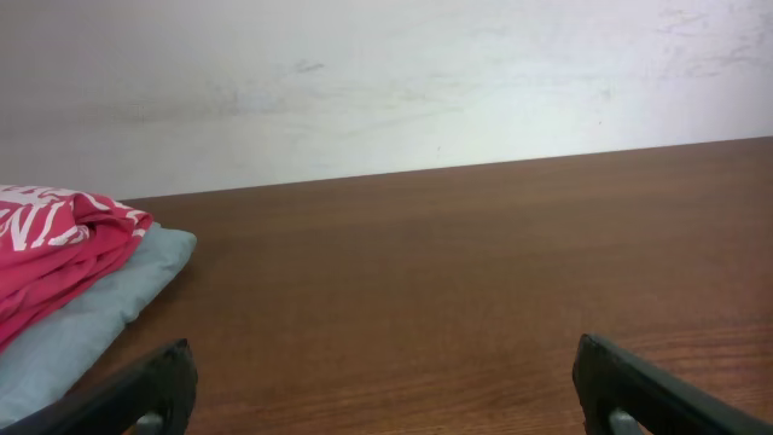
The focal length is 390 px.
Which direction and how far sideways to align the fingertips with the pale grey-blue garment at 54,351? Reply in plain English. From here, 245mm to the left.
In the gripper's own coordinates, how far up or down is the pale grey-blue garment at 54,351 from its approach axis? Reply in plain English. You'd move 141mm down.
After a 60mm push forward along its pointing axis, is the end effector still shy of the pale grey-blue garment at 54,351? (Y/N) Y
